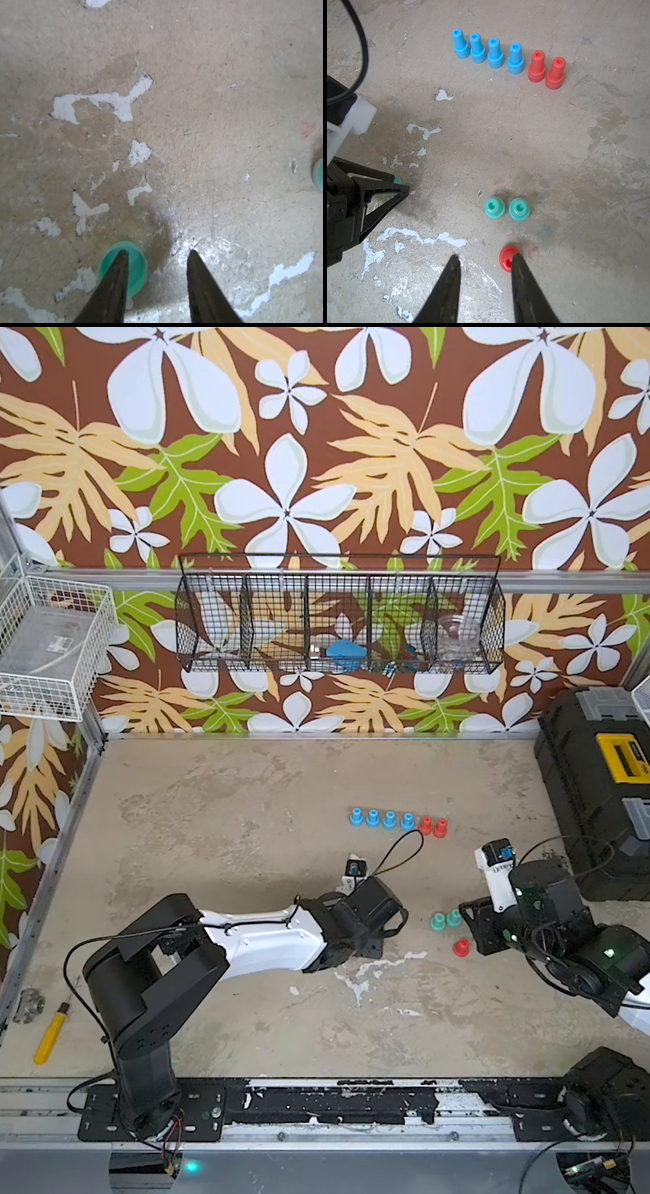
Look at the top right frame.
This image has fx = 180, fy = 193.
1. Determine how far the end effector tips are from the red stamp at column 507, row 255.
Approximately 110 millimeters
